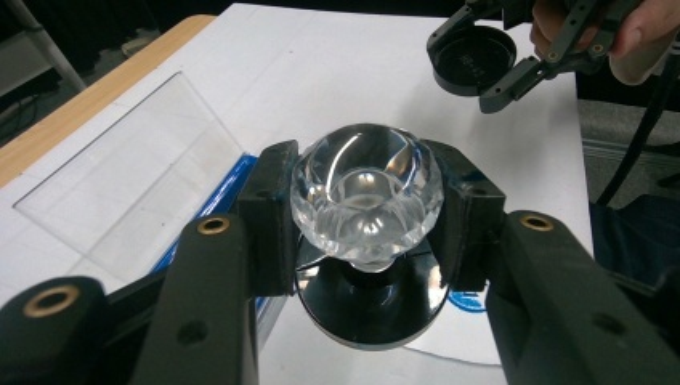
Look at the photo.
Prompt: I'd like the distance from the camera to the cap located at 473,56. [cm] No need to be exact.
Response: Seen from the camera, the cap located at 473,56 lies at a depth of 24 centimeters.

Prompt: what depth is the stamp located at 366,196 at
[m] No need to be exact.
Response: Looking through the camera, the stamp located at 366,196 is about 0.08 meters away.

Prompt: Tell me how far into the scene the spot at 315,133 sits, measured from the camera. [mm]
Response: Seen from the camera, the spot at 315,133 lies at a depth of 344 millimeters.

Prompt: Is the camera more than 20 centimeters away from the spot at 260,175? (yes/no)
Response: No.

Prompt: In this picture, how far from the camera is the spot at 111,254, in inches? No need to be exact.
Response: The camera sees the spot at 111,254 at a depth of 9 inches.

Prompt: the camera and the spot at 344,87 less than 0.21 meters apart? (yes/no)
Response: No.

